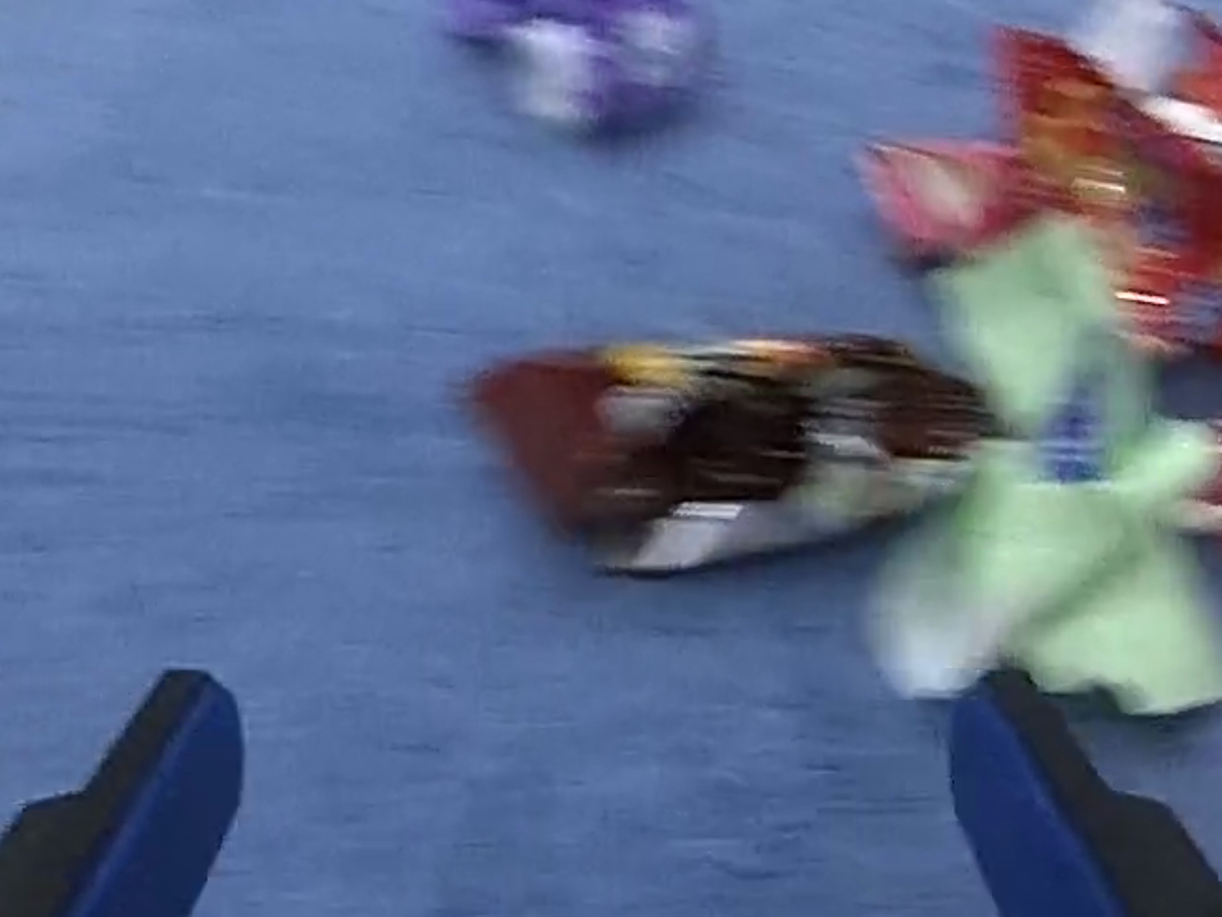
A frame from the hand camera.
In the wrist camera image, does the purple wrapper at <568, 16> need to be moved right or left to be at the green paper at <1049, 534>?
right

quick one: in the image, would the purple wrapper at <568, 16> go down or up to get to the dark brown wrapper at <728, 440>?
down

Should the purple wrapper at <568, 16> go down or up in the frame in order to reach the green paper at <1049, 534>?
down

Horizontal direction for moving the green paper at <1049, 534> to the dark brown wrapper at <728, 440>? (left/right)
left

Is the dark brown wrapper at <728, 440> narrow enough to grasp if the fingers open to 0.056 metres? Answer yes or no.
Yes.

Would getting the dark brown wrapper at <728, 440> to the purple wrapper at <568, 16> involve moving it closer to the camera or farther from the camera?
farther

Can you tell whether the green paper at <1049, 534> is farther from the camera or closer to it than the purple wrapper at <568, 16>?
closer

